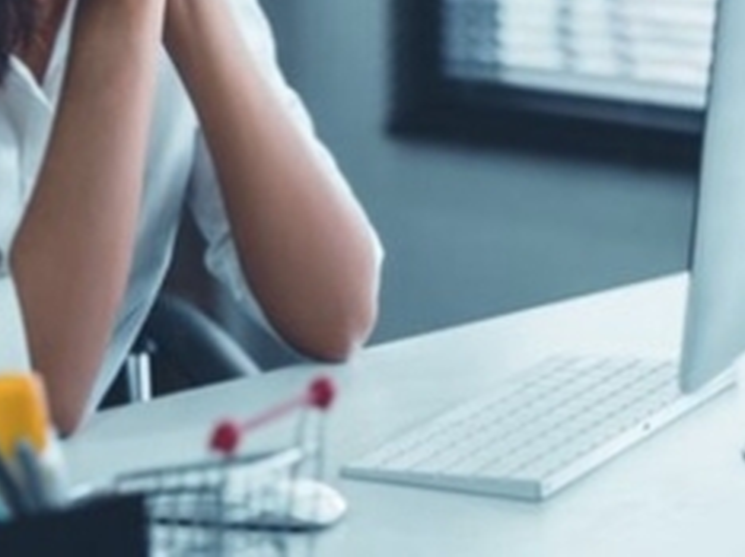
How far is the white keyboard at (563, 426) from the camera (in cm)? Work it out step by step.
Edges: (344, 472), (735, 375)
True span ≈ 17.8 cm
Span in pixels = √((735 − 344)² + (472 − 375)²) = 403 px
Focal length ≈ 3370 px
Distance from the camera = focal length × true span / span in pixels = 3370 × 17.8 / 403 = 148.8 cm
